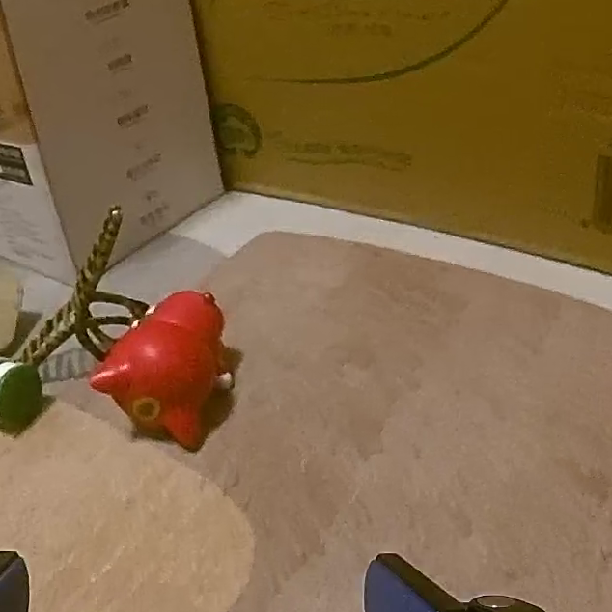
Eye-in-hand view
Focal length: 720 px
**How wide do my fingers need to spread to hold the red bird figurine? Roughly is fine.**
~44mm

**distance camera the red bird figurine
Roughly is fine.**
~294mm

